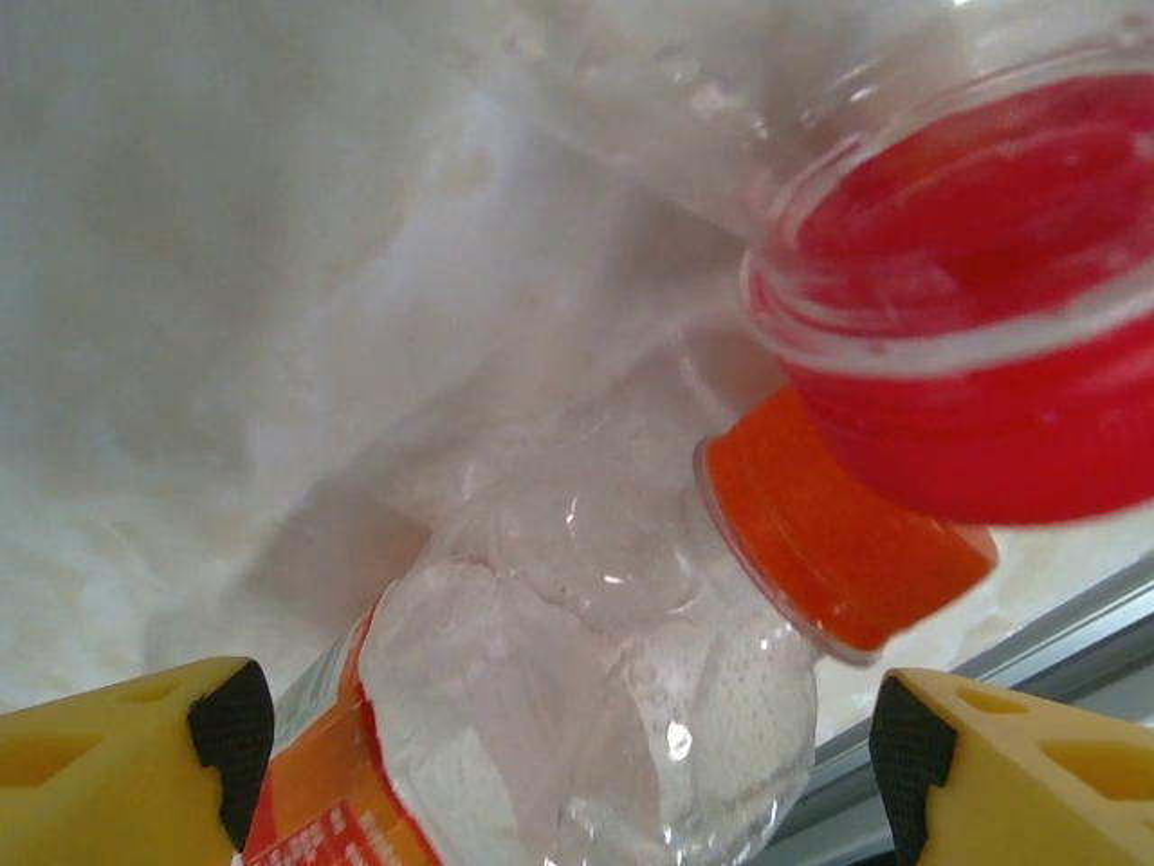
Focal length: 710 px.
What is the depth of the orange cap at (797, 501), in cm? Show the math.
Actual span ≈ 2.9 cm
Edge pixels: (715, 439), (938, 608)
Span in the image = √((938 - 715)² + (608 - 439)²) = 280 px
Depth = focal length × actual span / span in the image = 710 × 2.9 / 280 = 7.4 cm
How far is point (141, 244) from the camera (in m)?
0.091
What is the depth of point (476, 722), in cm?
9.0
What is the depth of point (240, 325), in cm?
9.8
